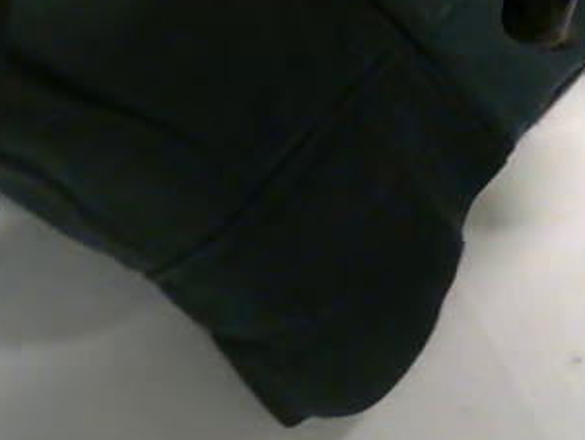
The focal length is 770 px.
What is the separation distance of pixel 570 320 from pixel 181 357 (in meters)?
0.103

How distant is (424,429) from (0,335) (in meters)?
0.082

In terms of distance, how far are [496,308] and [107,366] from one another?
0.093 metres

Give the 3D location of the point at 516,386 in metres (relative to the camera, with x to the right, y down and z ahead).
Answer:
(0.050, 0.037, 0.170)

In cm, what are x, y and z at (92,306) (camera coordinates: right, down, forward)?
(-3.5, 1.5, 13.7)

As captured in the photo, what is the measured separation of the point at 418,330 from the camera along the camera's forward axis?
161 mm

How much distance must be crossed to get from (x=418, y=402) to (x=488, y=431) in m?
0.017

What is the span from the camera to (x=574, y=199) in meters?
0.215

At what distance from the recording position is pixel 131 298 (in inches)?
5.56

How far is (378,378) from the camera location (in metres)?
0.153

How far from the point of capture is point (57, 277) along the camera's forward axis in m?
0.138

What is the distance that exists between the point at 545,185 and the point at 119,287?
0.127 m

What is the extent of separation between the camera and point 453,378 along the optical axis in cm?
16.4

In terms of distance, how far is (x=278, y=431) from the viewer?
5.47 inches

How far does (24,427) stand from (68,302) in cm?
2.2

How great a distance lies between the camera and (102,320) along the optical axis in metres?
0.137

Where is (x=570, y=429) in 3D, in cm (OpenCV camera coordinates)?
(6.3, 4.7, 17.1)

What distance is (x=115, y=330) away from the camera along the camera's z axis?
13.7 cm
